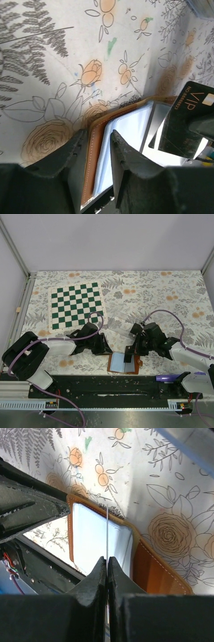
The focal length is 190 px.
### please estimate depth for point (191, 77)
A. 26.4 cm
B. 18.2 cm
C. 55.2 cm
D. 38.2 cm
A

### Which of point (103, 41) or the thin black credit card at (187, 118) is the shorter distance from the camera?
A. the thin black credit card at (187, 118)
B. point (103, 41)
B

### Find which of point (66, 53) and point (167, 68) lies farther from the camera.
A. point (66, 53)
B. point (167, 68)
B

